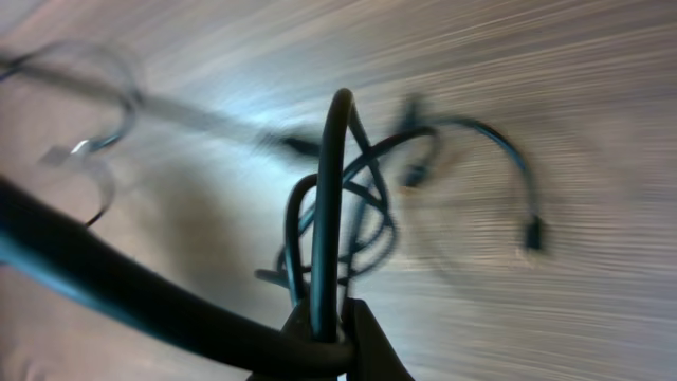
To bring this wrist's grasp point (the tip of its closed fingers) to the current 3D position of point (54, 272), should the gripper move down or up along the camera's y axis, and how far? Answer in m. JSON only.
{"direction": "up", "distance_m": 0.025}

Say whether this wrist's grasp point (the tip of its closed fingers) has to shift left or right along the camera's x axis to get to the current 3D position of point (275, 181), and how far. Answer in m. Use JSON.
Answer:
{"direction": "left", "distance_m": 0.057}

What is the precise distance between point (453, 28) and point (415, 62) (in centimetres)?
3.4

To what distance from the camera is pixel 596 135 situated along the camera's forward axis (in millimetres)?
210

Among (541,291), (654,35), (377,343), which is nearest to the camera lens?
(377,343)

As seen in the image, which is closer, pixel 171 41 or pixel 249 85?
pixel 249 85

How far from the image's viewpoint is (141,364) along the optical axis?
19.10 inches

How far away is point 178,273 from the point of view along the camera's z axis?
41.9cm

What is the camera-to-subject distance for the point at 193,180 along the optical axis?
1.263 ft

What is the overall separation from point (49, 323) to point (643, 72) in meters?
0.866

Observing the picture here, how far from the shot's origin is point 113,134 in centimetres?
44.6

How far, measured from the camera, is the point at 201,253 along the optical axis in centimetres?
39.5

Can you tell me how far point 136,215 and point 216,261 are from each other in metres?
0.147

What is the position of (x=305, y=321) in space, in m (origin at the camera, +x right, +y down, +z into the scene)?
(-0.007, 0.030, 0.078)

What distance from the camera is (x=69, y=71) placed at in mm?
477

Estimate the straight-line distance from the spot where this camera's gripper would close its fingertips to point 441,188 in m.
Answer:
0.186

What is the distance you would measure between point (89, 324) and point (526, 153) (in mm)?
654

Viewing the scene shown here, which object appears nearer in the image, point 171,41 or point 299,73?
point 299,73

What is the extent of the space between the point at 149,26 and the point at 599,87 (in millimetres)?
432

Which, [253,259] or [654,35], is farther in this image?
[253,259]

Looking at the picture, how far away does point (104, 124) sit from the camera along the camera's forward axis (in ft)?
1.488

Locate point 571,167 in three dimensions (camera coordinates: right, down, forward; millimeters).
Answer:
(152, -14, 218)

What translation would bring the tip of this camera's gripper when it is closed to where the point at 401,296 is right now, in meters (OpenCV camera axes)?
(0.055, 0.054, 0.189)

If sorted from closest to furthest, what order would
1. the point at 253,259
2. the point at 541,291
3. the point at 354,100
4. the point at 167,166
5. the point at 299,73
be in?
the point at 541,291 → the point at 354,100 → the point at 299,73 → the point at 253,259 → the point at 167,166

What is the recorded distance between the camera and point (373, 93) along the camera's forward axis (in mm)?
274

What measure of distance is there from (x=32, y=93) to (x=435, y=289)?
659mm

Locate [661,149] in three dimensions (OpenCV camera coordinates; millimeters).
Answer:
(189, -23, 197)
